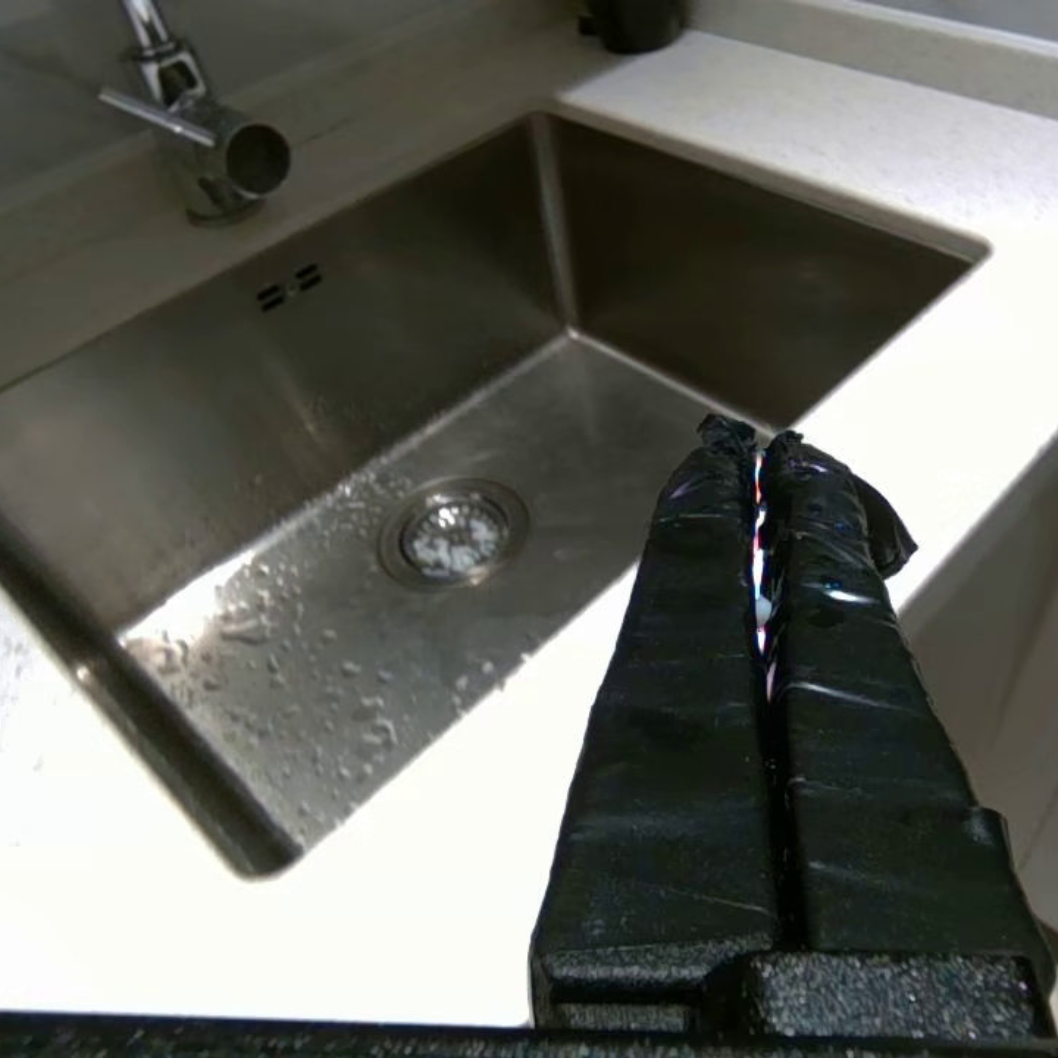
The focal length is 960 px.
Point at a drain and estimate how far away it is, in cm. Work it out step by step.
Position in the image: (456, 526)
Edges: (381, 534), (525, 534)
Apparent span = 525 - 381 = 144 px
True span ≈ 11.4 cm
Distance from the camera = focal length * true span / apparent span = 960 * 11.4 / 144 = 76.0 cm
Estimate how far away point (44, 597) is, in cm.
62.3
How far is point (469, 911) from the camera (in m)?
0.313
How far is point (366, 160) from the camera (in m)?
0.712
